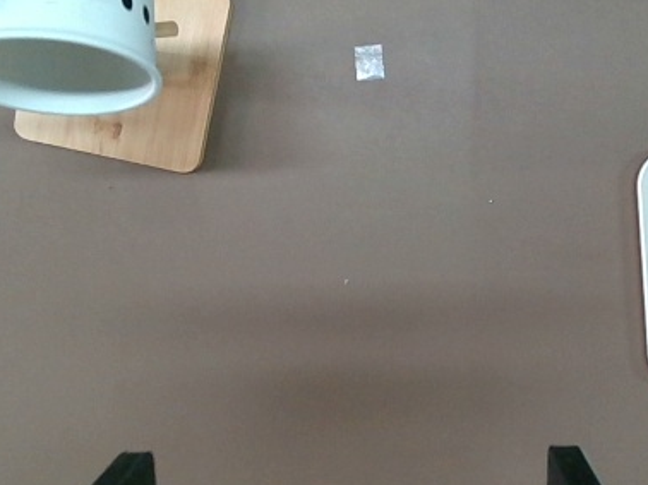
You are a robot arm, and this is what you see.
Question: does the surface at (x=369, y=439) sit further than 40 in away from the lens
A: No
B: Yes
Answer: A

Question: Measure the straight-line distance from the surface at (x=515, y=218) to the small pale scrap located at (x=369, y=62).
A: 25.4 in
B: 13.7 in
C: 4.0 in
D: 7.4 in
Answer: D

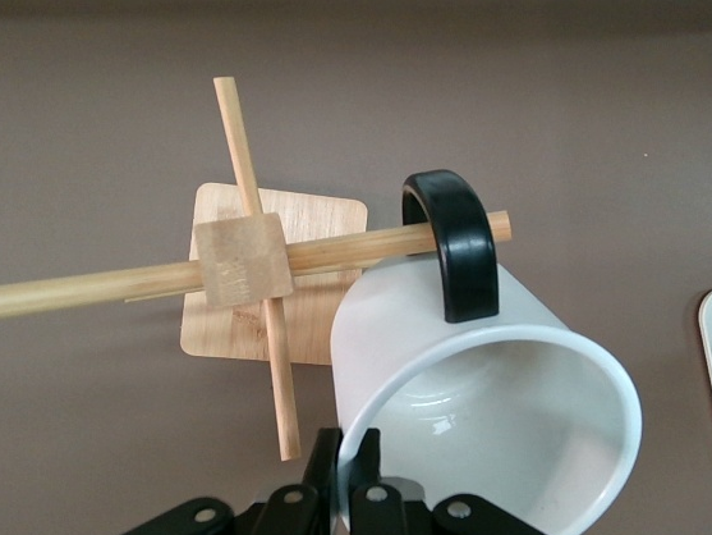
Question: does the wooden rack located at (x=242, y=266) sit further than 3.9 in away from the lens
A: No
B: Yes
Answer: B

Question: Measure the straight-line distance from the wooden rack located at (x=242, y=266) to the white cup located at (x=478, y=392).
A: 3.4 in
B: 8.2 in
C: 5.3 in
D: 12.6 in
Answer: C

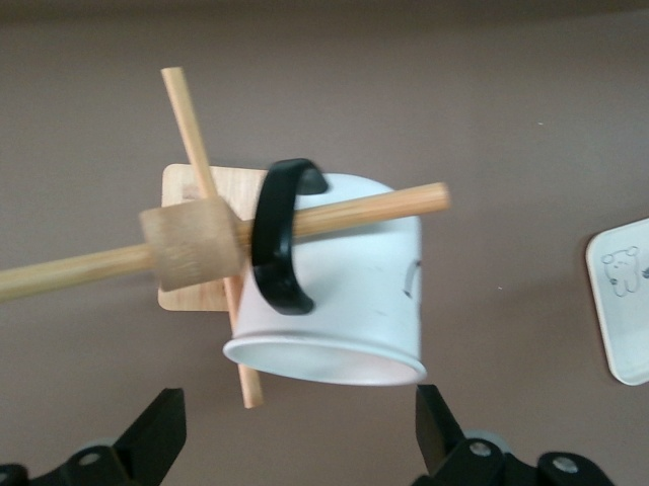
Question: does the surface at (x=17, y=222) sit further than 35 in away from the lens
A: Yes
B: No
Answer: B

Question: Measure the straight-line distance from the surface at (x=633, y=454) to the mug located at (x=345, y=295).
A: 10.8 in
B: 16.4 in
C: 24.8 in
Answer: C

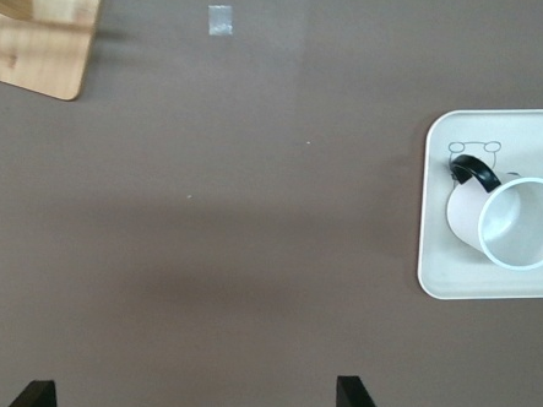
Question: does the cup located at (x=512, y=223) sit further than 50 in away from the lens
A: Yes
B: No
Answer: B

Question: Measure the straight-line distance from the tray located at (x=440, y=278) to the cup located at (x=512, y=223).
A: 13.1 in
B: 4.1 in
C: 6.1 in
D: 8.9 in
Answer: B

